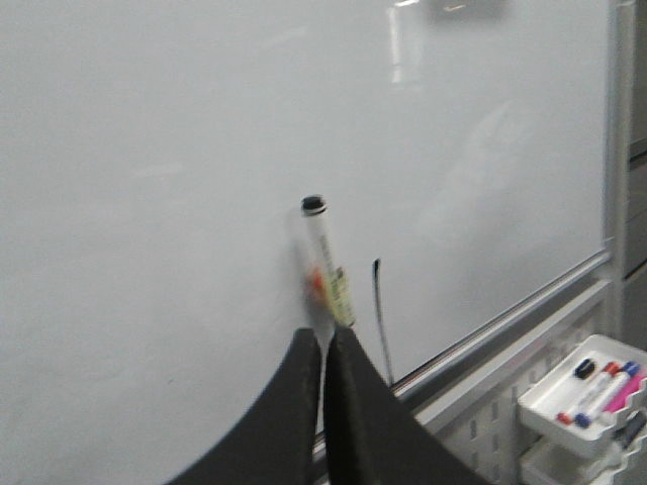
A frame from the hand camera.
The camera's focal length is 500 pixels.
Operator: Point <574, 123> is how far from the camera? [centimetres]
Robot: 54.0 centimetres.
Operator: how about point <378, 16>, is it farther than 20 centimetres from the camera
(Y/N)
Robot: Y.
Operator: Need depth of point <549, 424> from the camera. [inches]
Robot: 21.7 inches.
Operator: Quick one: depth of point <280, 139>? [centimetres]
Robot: 30.0 centimetres.
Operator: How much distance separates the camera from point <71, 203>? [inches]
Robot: 9.1 inches.
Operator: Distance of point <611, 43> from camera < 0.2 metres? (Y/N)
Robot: N.
